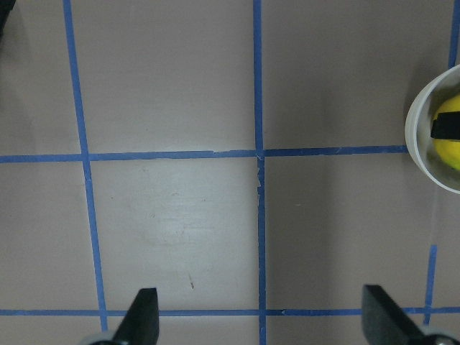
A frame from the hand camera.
Q: For a straight-on approach to the lemon @ column 448, row 149, what lateral and vertical repositioning does the gripper need first in m?
A: right 0.238; up 0.060
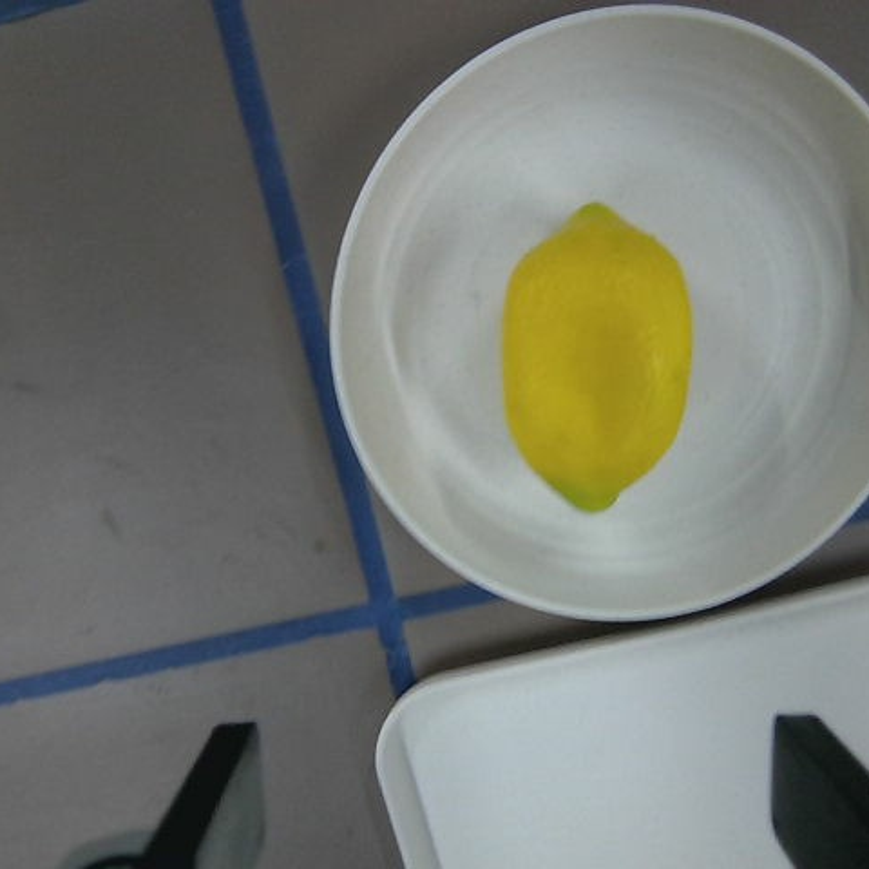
Q: For a straight-on approach to the lemon @ column 596, row 317, what lateral and vertical repositioning does the gripper need first in m?
A: right 0.029; up 0.081
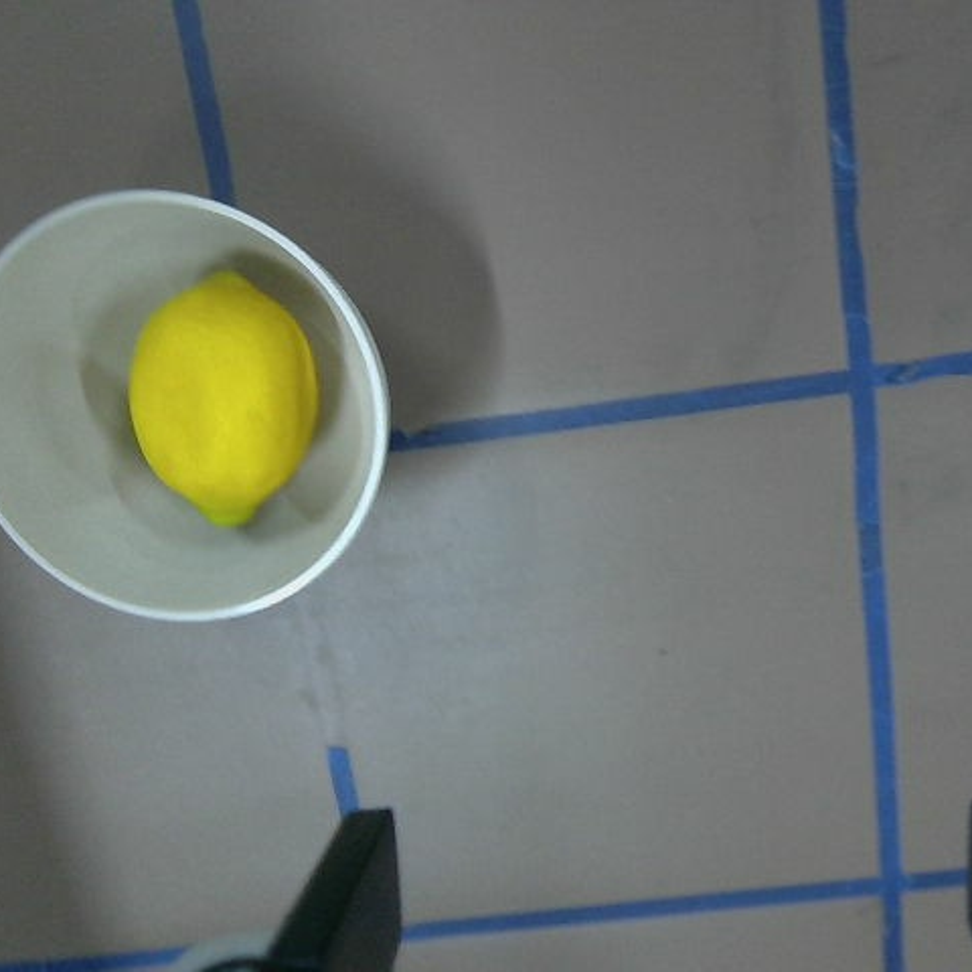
Q: For a straight-on approach to the bowl @ column 61, row 304, what lateral and vertical repositioning does the gripper need first in m?
A: left 0.210; up 0.103
